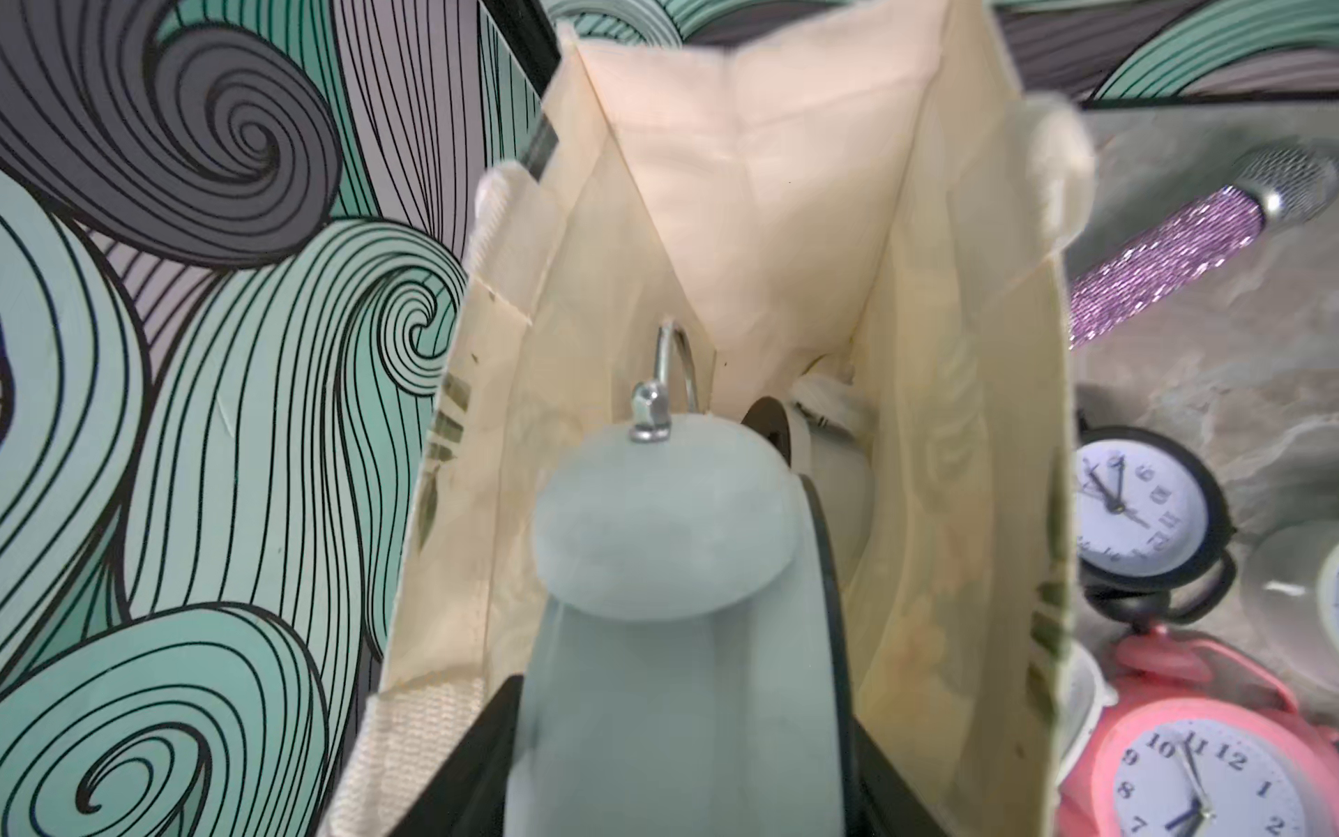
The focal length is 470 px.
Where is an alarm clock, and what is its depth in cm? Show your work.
Location: (1155, 524)
Opposite edges: (1151, 432), (1158, 621)
Apparent span = √((1158 − 1151)² + (621 − 432)²) = 189 px
True span ≈ 10.3 cm
Distance from the camera = focal length × true span / apparent span = 470 × 10.3 / 189 = 25.6 cm
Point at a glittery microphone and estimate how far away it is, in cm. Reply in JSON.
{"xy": [1118, 283], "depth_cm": 29.0}
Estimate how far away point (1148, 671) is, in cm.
26.2
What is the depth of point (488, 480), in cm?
15.4
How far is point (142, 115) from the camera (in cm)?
21.6
